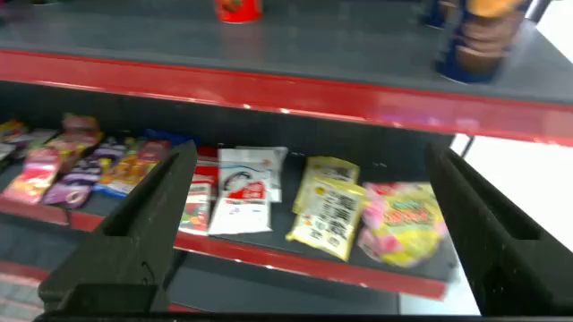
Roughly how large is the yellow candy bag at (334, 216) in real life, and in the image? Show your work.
Actual span ≈ 13.2 cm
Edges: (300, 204), (356, 224)
Span in the image = √((356 - 300)² + (224 - 204)²) = 59 px
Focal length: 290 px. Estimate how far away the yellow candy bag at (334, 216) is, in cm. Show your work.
Depth = focal length · actual span / span in the image = 290 · 13.2 / 59 = 64.9 cm
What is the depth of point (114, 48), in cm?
37.9
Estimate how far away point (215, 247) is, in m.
0.66
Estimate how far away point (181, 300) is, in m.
0.94
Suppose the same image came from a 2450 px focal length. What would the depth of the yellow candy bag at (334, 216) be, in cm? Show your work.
Depth = focal length · actual span / span in the image = 2450 · 13.2 / 59 = 548.1 cm
